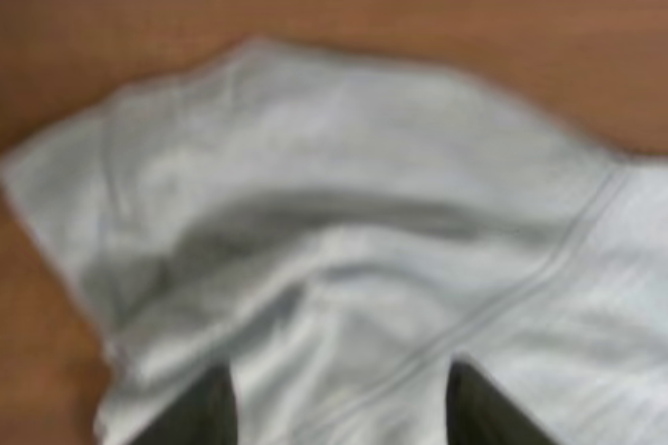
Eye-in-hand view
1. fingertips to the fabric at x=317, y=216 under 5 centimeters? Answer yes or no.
no
